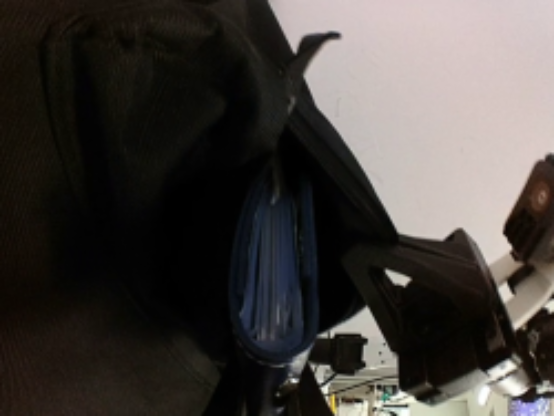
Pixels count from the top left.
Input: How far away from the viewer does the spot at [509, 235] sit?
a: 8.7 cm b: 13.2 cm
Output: b
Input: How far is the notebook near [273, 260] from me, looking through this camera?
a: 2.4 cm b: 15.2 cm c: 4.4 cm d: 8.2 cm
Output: d
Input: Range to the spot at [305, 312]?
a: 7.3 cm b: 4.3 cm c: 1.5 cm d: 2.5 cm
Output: a
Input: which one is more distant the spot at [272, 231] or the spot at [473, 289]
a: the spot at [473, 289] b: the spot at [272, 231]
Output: a
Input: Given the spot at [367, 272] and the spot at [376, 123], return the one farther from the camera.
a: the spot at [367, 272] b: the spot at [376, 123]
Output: b
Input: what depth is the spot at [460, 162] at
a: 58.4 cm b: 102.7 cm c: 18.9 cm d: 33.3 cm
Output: a
